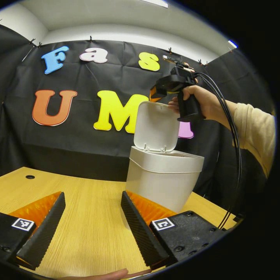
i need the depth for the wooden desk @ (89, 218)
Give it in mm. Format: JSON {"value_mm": 297}
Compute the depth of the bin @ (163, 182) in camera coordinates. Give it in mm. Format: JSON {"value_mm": 281}
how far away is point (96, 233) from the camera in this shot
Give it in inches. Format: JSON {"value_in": 9.2}
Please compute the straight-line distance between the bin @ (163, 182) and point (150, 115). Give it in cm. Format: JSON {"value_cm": 27.4}
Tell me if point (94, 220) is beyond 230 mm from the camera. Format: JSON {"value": true}
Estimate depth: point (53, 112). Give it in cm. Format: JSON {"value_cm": 59.3}
